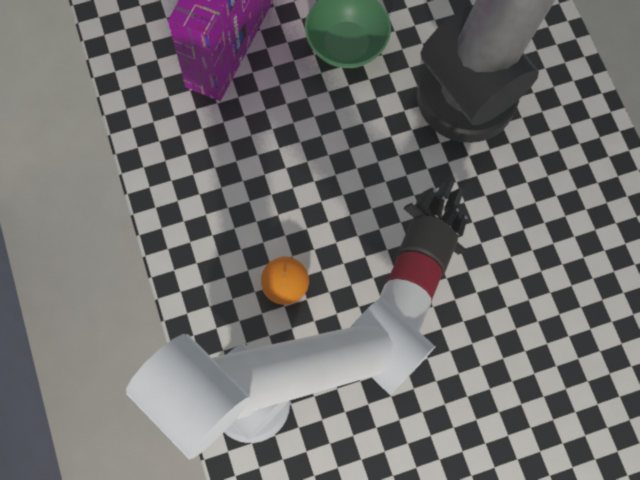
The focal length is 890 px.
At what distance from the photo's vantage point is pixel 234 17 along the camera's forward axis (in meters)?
1.122

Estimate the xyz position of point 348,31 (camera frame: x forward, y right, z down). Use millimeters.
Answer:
(1249, 40, -293)

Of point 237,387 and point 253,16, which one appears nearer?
point 237,387

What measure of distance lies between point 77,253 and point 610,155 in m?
1.212

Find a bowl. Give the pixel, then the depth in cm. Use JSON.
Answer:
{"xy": [348, 31], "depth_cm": 124.9}

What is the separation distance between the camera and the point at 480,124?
1175 mm

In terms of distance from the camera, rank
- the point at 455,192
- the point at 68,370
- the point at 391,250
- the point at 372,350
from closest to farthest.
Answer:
the point at 372,350 < the point at 455,192 < the point at 391,250 < the point at 68,370

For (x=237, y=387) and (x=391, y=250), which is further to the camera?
(x=391, y=250)

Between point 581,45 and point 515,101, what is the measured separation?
172 millimetres

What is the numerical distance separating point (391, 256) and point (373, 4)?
0.355 metres

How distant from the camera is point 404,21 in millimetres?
1260

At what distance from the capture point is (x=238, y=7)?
1121 millimetres

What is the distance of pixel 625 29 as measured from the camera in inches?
85.17

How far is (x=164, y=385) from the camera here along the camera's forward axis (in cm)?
73.0

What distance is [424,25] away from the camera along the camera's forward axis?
49.54 inches

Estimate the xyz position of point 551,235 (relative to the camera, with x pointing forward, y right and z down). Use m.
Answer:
(1.167, 0.304, -0.006)

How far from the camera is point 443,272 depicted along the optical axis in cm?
102.0

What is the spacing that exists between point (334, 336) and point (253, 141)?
15.81 inches
